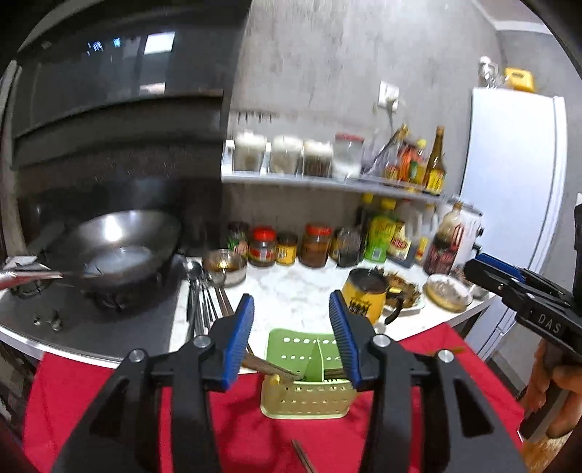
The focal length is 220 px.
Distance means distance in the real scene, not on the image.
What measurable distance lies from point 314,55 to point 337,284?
719mm

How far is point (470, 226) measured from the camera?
681mm

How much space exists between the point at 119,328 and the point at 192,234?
1.217 ft

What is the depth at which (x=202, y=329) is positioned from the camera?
419 mm

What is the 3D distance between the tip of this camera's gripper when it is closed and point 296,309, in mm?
418

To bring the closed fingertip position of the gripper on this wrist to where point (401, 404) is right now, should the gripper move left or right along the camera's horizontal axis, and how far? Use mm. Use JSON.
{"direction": "right", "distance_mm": 33}

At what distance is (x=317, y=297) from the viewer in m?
0.586

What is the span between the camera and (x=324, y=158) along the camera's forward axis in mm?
564

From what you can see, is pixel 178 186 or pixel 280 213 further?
pixel 280 213

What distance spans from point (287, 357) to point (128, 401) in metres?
0.286

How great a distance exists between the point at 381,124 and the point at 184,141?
0.636m

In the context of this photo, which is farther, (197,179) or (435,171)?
(435,171)

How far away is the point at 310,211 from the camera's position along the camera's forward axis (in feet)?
2.387

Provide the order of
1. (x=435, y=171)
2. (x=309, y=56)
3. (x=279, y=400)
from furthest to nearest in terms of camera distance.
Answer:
(x=435, y=171) > (x=309, y=56) > (x=279, y=400)

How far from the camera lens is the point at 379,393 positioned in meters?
0.055

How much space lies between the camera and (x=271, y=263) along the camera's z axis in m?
0.693

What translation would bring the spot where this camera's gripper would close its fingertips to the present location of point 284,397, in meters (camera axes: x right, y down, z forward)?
(-0.008, 0.161, 0.109)

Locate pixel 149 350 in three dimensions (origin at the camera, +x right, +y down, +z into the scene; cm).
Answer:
(-26.7, 19.9, 32.9)

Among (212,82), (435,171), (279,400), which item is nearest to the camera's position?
(279,400)

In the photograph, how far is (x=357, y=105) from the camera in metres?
0.608

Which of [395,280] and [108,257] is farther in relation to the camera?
[395,280]

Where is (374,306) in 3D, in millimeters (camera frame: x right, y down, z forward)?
(167, 121, 411)

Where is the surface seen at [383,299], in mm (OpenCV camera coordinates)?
(187, 110, 416)

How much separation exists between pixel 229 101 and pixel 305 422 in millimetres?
701

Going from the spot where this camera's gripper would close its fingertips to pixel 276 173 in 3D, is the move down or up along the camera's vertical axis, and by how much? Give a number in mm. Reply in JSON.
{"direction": "up", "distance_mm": 220}

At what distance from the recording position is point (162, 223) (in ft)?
1.744

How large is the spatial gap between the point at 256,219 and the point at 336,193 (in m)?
0.276
